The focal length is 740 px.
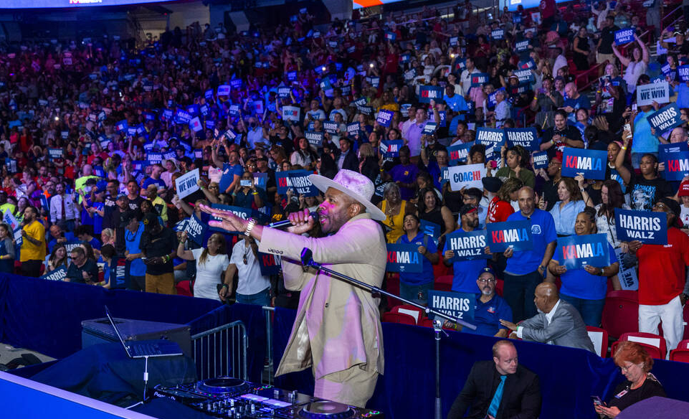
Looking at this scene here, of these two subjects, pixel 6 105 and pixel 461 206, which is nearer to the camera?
pixel 461 206

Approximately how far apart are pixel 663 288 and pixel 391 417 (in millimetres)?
2936

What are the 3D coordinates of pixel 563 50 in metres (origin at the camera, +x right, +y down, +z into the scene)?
(4.20, -3.05, 14.21)

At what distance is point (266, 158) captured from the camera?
44.2ft

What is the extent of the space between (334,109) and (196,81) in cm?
971

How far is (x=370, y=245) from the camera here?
4.05 m

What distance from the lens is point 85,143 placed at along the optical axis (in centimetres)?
2126

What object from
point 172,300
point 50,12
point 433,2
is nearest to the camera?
point 172,300

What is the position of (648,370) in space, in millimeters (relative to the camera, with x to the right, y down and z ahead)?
(2117, 1121, 5133)

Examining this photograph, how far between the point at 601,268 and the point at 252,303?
3.91m

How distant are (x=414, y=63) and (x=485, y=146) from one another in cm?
692

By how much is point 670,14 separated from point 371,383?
14.8m

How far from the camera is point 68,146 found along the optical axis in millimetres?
21711

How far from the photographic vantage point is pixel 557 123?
1062 cm

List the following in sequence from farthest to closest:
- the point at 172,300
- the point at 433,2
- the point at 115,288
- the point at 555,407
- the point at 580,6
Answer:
1. the point at 433,2
2. the point at 580,6
3. the point at 115,288
4. the point at 172,300
5. the point at 555,407

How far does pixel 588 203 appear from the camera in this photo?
8922mm

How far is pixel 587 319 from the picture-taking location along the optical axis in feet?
24.7

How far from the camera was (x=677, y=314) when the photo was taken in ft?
23.6

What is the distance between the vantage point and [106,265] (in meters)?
11.4

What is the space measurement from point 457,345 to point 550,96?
6.87 meters

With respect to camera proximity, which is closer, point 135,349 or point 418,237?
point 135,349

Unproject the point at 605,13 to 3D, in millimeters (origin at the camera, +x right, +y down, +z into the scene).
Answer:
(5416, -4069, 15370)

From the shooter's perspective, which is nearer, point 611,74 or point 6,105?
point 611,74
